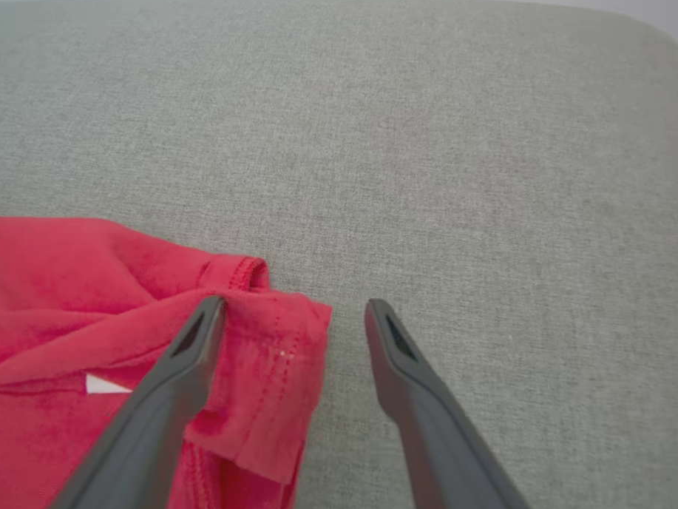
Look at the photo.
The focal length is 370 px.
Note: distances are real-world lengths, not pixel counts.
point (61, 123) distance from point (234, 215) = 5.4 inches
3D distance between point (574, 492) and point (52, 67) = 15.0 inches
camera-to-point (234, 215) distance = 6.9 inches
nearer item, point (245, 154) vs point (574, 492) = point (574, 492)
point (61, 123) z-depth = 8.2 inches
point (608, 123) range from camera = 8.7 inches
range to point (327, 41) = 10.1 inches
